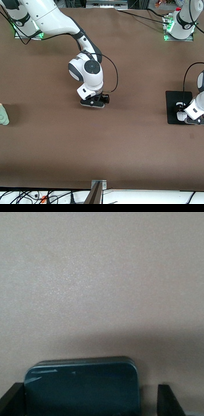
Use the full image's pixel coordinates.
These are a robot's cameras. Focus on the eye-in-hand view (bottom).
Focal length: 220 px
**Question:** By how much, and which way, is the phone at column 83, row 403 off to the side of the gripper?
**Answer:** Left: 0.5 cm.

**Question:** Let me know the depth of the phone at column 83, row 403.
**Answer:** About 13.9 cm.

